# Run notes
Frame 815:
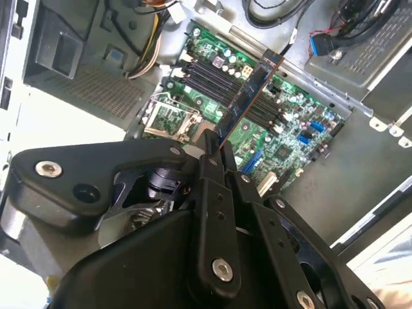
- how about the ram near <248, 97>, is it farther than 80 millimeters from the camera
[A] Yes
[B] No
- [A]
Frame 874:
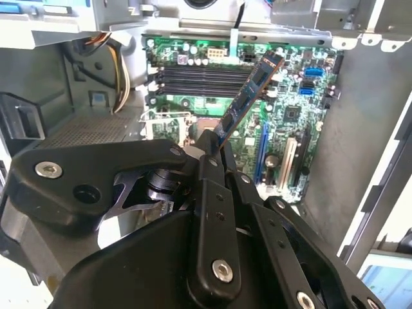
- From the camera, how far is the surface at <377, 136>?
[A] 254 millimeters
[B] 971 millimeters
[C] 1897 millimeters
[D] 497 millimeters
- [A]
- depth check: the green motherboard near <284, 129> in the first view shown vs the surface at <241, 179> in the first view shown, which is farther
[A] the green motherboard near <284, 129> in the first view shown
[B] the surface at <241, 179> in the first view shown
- [A]
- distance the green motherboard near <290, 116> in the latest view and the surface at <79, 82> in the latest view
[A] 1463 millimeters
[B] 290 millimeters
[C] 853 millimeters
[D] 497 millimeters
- [B]
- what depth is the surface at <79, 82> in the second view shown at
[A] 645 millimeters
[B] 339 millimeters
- [B]
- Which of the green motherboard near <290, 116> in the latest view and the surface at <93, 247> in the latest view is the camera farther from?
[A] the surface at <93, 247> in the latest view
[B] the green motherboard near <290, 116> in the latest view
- [B]
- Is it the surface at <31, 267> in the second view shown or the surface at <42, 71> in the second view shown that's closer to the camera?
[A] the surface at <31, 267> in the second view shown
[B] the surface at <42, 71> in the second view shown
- [A]
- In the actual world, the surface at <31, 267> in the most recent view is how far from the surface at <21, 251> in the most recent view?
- 6 millimeters
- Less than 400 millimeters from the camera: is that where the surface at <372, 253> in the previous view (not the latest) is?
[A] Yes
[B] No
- [A]
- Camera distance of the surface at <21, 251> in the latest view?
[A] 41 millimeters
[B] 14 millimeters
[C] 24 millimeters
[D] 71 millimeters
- [D]
